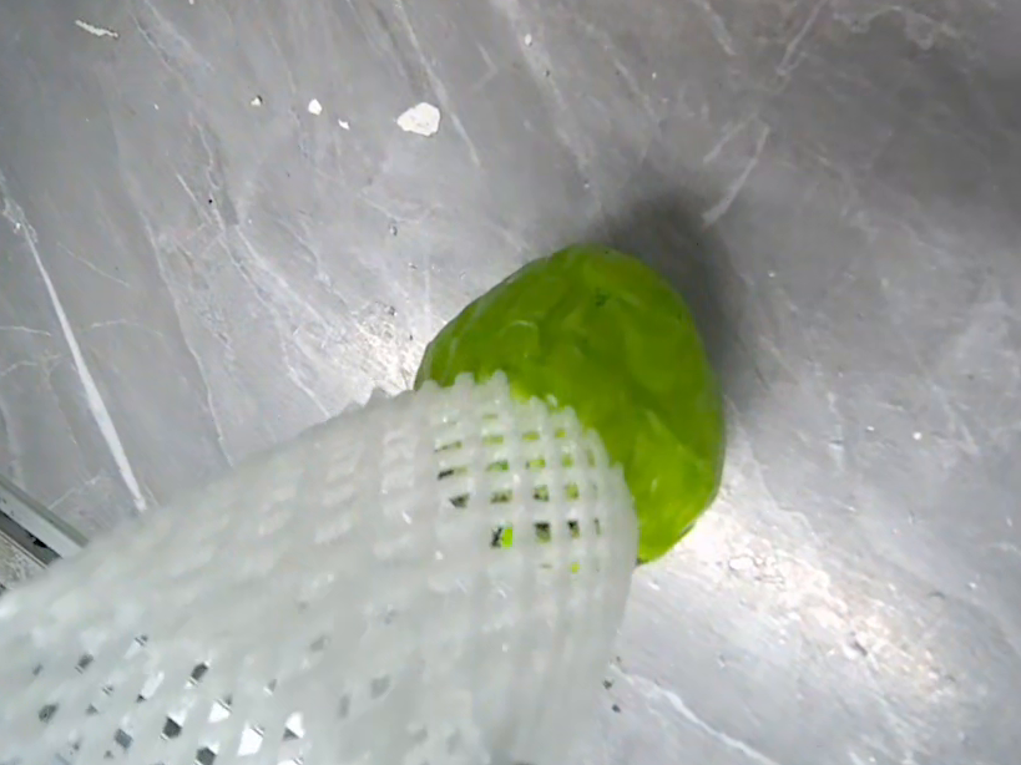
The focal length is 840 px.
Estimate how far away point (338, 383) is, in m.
0.270
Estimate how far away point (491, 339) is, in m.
0.181
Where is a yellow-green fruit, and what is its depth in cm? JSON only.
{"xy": [586, 332], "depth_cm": 17.9}
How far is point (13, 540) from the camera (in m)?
0.342
